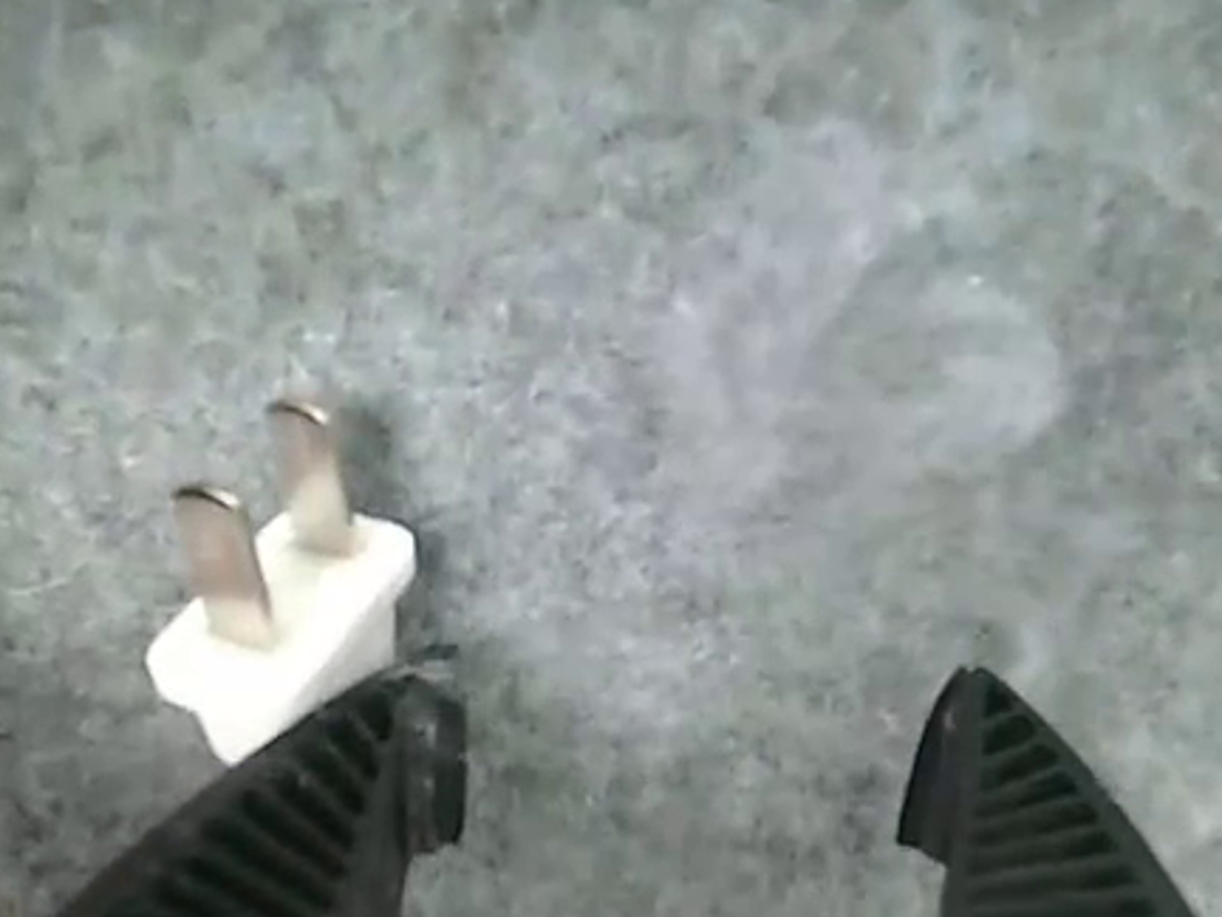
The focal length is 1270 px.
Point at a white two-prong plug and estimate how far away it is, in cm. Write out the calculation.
Pixel: (287, 626)
Edges: (149, 659), (359, 515)
Apparent span = √((359 − 149)² + (659 − 515)²) = 255 px
Physical span ≈ 2.2 cm
Distance = focal length × physical span / apparent span = 1270 × 2.2 / 255 = 11.0 cm
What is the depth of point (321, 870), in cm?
9.8
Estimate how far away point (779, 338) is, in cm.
11.5
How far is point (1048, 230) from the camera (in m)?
0.11
